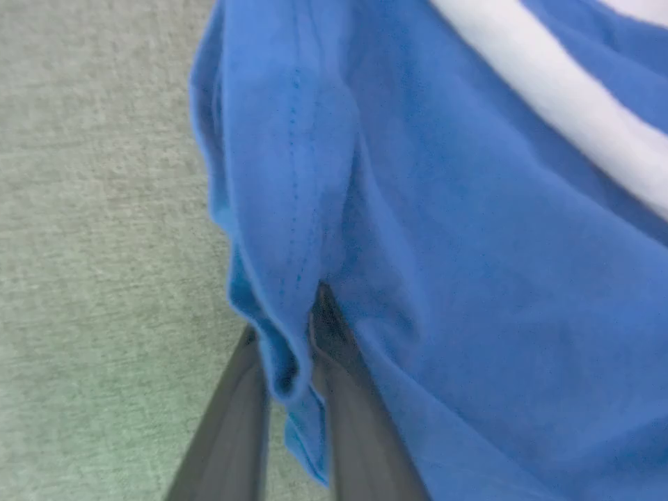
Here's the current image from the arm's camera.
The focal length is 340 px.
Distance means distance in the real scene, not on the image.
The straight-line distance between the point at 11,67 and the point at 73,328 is 6.7 cm.
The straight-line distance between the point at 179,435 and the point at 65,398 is 3.2 cm.
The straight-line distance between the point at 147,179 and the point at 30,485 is 9.3 cm.
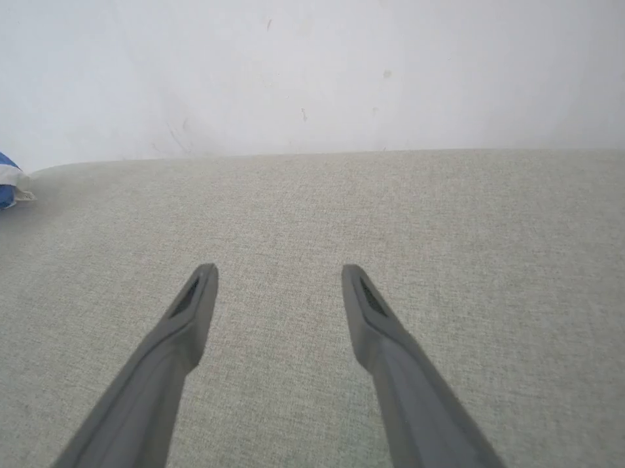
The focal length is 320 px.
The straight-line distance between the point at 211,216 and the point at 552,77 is 42.6 cm.
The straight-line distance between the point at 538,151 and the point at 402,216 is 16.1 cm.
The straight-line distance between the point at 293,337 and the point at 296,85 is 41.6 cm.
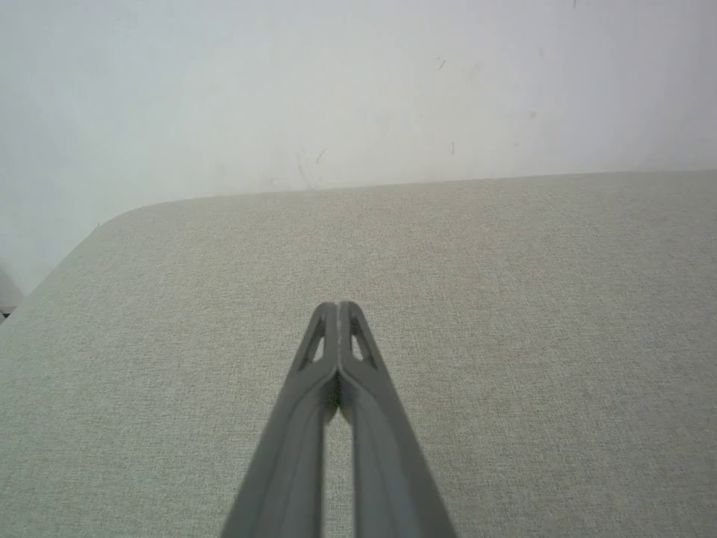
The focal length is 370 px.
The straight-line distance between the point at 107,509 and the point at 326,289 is 20.8 cm.
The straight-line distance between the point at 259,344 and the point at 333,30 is 48.0 cm.
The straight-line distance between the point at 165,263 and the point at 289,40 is 38.1 cm.
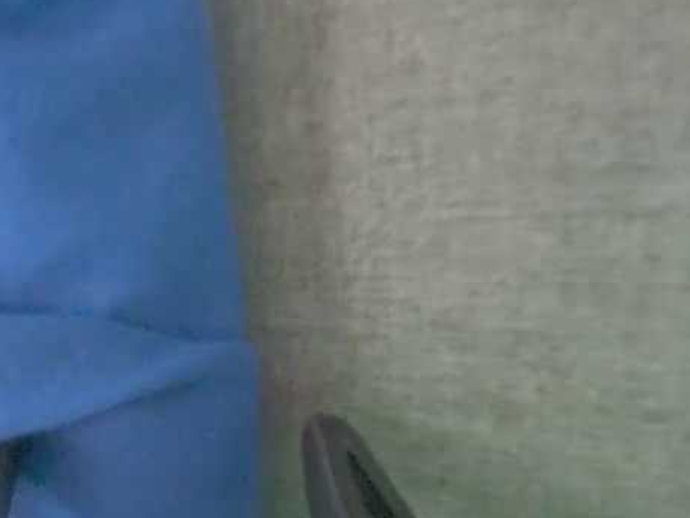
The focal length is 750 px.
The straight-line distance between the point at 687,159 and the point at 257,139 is 5.5 cm.
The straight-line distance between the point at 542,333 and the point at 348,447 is 2.8 cm.
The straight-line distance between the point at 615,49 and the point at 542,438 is 4.5 cm.
